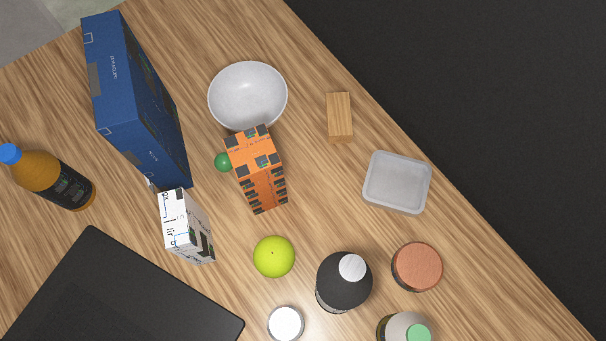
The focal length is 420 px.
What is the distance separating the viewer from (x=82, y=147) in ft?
2.788

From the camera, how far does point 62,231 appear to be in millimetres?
790

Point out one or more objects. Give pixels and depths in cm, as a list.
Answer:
- bowl (247,95): 88.1 cm
- can (416,266): 72.1 cm
- box (133,102): 56.0 cm

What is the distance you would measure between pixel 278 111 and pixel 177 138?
0.663 feet

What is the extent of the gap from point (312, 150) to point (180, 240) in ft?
1.098

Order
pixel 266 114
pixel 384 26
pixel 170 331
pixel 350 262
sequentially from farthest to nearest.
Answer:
pixel 384 26 > pixel 266 114 > pixel 170 331 > pixel 350 262

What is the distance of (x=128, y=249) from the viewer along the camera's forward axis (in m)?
0.763

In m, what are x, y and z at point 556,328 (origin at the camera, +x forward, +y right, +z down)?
(0.716, 0.429, 0.267)

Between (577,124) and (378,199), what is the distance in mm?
342

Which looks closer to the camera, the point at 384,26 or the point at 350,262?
the point at 350,262

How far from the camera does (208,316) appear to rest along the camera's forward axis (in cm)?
72.1

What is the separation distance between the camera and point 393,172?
817 millimetres

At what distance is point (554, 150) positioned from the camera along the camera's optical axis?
73.7cm

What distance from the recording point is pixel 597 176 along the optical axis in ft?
2.268

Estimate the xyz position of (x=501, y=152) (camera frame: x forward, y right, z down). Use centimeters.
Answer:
(86.6, 40.5, -3.7)

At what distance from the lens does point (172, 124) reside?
30.56 inches

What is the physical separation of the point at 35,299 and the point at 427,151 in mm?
929

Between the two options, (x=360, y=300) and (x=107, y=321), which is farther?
(x=107, y=321)
